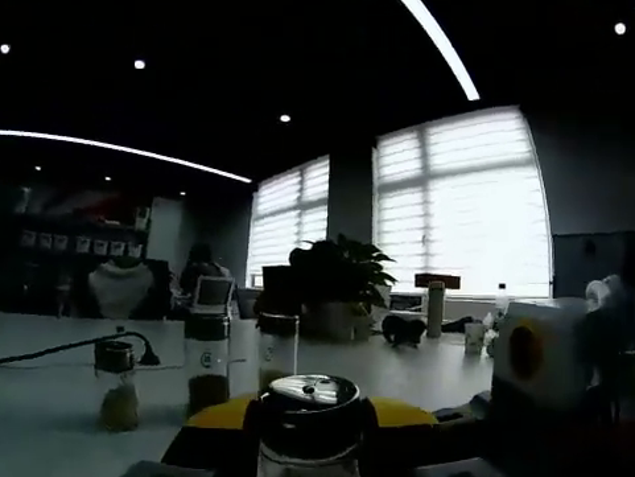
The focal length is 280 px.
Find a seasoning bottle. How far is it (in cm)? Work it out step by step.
Pixel: (279, 329)
Edge pixels: (259, 353), (296, 353)
Apparent size = 296 − 259 = 37 px
Real size ≈ 5.1 cm
Depth = focal length × real size / apparent size = 280 × 5.1 / 37 = 38.6 cm
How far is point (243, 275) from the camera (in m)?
4.448
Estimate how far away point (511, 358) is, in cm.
11.2
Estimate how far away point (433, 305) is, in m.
1.021
